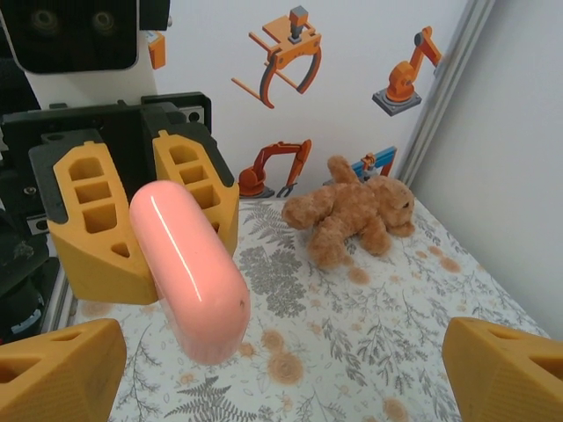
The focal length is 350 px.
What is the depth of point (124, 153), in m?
0.166
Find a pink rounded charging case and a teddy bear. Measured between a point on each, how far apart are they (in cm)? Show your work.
Pink rounded charging case: pixel (202, 289), depth ≈ 9.2 cm
Teddy bear: pixel (374, 210), depth ≈ 66.9 cm
Gap in the image plane ≈ 19.9 cm
Depth gap = 66.9 - 9.2 = 57.7 cm
Total distance = √(gap in the image plane² + depth gap²) = √(19.9² + 57.7²) = 61.0 cm
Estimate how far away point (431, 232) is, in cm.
74.8
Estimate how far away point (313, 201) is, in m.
0.607
